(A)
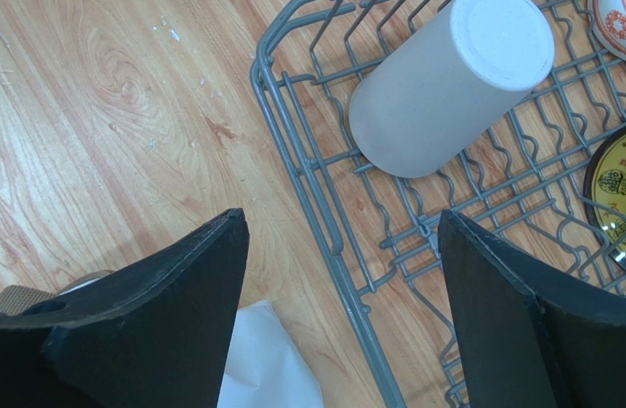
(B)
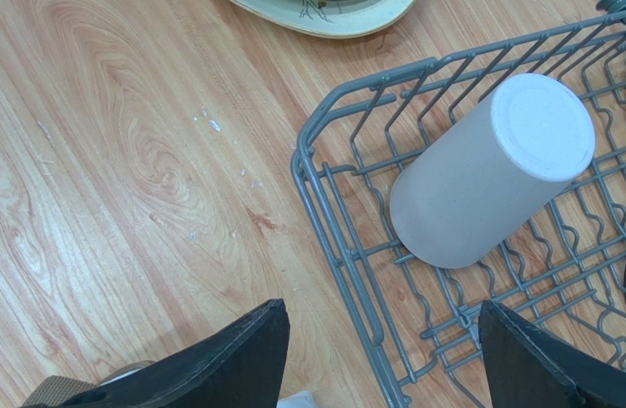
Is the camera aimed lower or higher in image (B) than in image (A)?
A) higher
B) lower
A
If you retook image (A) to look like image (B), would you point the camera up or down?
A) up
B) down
A
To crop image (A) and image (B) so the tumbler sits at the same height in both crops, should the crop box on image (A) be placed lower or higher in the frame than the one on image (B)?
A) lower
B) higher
B
